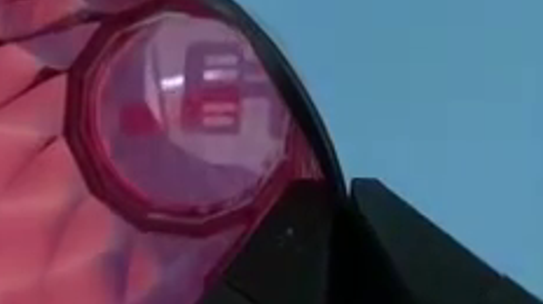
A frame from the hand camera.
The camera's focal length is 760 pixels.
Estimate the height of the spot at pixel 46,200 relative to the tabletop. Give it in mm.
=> 205
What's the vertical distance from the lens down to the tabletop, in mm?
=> 324
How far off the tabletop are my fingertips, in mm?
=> 221
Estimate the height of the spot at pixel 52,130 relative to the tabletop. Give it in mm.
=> 201
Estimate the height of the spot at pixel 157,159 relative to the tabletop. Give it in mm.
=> 200
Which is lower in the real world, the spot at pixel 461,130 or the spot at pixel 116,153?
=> spot at pixel 461,130
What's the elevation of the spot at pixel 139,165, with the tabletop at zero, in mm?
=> 200
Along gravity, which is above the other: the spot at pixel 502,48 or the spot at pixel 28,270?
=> spot at pixel 28,270
